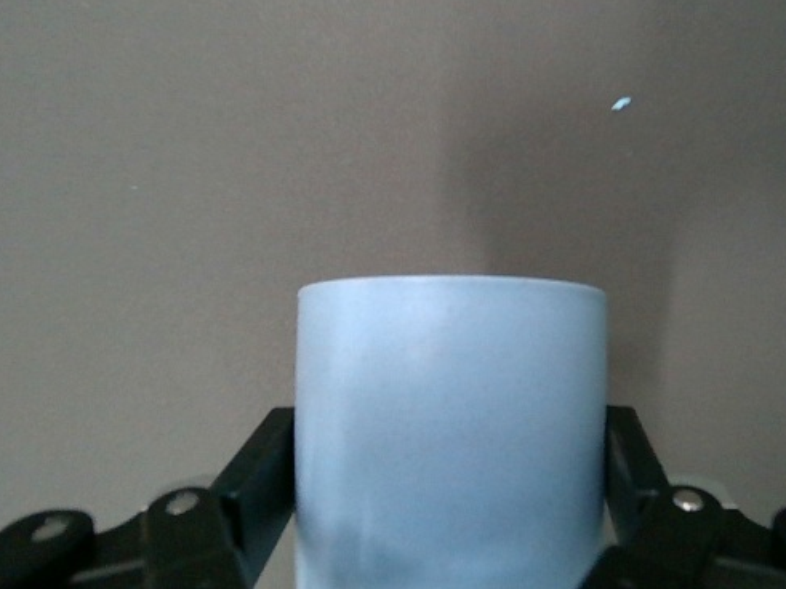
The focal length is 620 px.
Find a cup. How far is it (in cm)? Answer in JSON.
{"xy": [450, 392], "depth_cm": 11.0}
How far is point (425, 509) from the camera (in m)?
0.109
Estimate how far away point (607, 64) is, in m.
0.254
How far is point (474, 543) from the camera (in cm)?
10.9
